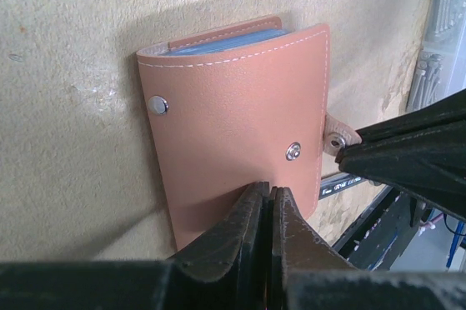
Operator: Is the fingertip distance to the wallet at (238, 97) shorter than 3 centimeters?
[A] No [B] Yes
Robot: A
